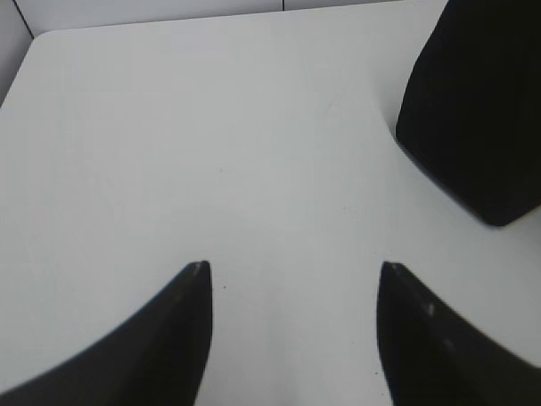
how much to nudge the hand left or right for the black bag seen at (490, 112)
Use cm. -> Roughly 14.9 cm right for the black bag seen at (490, 112).
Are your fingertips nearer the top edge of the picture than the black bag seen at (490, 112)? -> No.
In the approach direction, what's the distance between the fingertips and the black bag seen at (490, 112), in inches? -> Close to 8.9 in.
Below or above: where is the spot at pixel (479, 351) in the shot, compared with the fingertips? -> The spot at pixel (479, 351) appears below the fingertips in the shot.
